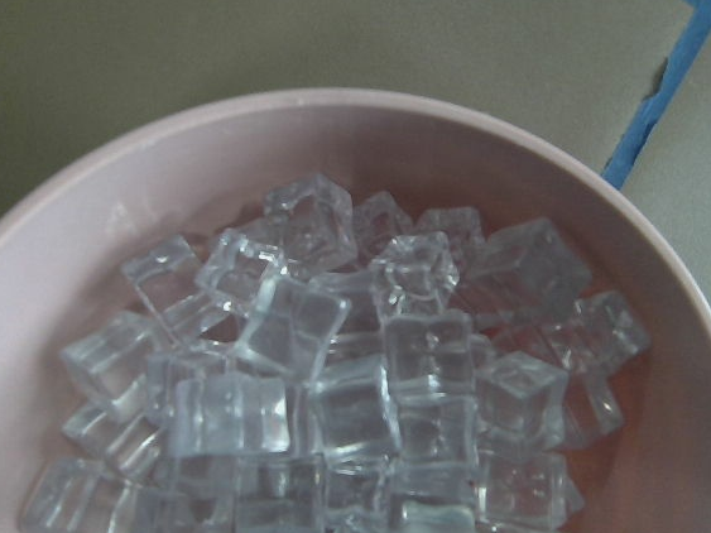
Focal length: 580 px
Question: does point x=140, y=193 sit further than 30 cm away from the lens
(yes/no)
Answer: No

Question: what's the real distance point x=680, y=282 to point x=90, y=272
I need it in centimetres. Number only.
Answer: 15

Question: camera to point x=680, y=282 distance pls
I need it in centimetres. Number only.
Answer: 13

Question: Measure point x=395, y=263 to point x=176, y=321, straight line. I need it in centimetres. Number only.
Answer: 7

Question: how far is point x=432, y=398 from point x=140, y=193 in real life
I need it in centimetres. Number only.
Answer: 9

